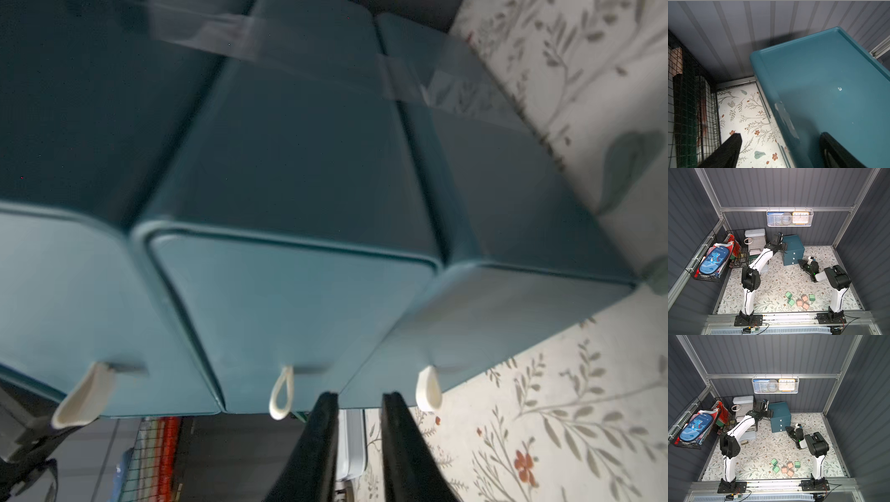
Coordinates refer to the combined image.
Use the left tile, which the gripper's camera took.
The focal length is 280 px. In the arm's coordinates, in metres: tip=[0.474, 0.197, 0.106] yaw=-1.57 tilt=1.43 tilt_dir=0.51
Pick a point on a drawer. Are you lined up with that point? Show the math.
Drawer: pixel (286, 304)
Spot straight below the gripper: (573, 416)
Gap right in the image ≈ 0.020 m (measured in the arm's xy plane; from this camera angle, the point appears left of the landing spot)
Gap up in the image ≈ 0.023 m
Image right, in the arm's axes = (cos(yaw), sin(yaw)) = (cos(-1.57), sin(-1.57)) = (0.001, -1.000)
Image up, in the arm's axes = (-sin(yaw), cos(yaw)) = (1.000, 0.001)
Move = gap right · image right + gap up · image up = 0.020 · (0.001, -1.000) + 0.023 · (1.000, 0.001) = (0.023, -0.020) m
Goal = tip + move = (0.474, 0.197) + (0.023, -0.020) = (0.497, 0.177) m
Distance to move = √(0.023² + (-0.020)²) = 0.030 m
Lined up (within 0.02 m)? 0.030 ≥ 0.02, so no
